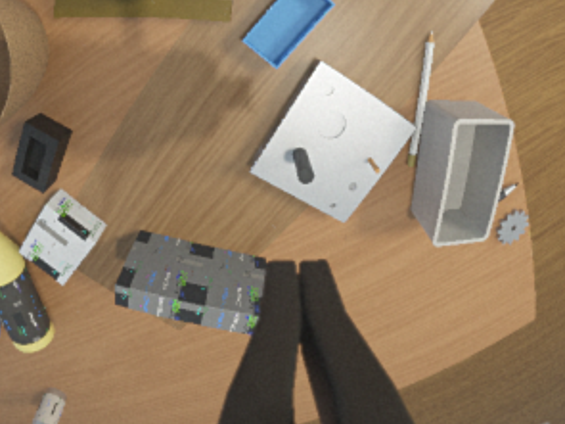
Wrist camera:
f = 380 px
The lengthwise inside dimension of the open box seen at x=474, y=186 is 12.0 cm.
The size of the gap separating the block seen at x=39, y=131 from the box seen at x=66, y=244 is 1.0 cm.
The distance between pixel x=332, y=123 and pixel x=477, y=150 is 16.2 cm.
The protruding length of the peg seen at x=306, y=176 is 4.7 cm.
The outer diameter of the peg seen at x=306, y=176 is 1.4 cm.
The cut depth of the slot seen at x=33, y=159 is 1.6 cm.
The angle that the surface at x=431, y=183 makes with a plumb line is 0°.
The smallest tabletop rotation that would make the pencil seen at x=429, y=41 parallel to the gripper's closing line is 87°.
